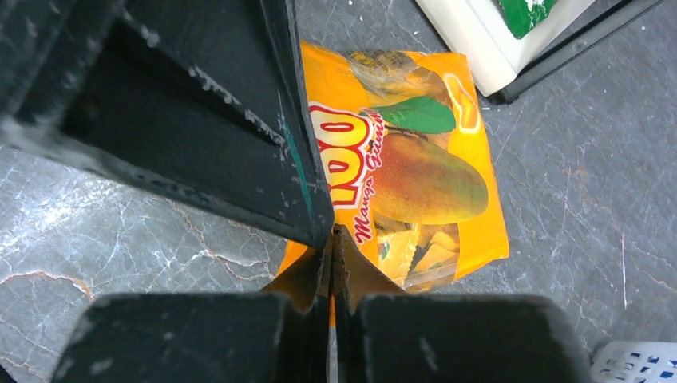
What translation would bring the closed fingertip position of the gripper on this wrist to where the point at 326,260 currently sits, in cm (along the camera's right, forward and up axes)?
(-0.1, -4.8, -0.3)

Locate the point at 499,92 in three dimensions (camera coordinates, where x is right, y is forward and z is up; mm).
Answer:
(127, 268, 78)

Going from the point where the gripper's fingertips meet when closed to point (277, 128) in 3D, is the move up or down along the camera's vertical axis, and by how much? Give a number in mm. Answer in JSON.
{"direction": "up", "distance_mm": 33}

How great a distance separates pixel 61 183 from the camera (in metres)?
0.187

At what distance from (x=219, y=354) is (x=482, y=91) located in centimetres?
28.8

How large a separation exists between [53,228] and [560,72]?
40.2 cm

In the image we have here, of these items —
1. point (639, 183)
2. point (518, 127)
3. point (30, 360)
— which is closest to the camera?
point (30, 360)

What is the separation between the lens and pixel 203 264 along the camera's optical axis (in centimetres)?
20.7

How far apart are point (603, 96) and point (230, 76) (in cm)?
38.4

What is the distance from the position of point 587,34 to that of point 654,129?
19.4 centimetres

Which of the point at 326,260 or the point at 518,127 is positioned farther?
the point at 518,127

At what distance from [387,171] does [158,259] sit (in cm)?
14.2

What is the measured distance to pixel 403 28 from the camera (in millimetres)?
263

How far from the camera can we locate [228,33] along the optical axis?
3.00 inches

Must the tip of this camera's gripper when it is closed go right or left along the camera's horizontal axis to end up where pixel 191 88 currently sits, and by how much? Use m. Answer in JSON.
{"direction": "left", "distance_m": 0.027}

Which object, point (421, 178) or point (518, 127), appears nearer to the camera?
point (421, 178)

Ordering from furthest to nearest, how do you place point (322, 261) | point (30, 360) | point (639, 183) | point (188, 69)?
1. point (639, 183)
2. point (30, 360)
3. point (322, 261)
4. point (188, 69)

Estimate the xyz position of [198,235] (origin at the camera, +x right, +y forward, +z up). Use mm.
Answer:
(-83, 207, -26)

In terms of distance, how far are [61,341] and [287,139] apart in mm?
186

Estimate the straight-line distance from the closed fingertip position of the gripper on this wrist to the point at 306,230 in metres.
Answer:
0.049

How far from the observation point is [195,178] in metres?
0.072

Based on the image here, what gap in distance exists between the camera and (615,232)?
322mm

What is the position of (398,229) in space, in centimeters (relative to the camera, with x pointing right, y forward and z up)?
(2.9, 15.9, -1.7)

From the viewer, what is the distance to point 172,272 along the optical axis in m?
0.201

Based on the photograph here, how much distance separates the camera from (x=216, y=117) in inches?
3.00

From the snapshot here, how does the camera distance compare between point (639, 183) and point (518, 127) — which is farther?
point (639, 183)

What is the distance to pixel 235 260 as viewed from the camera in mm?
213
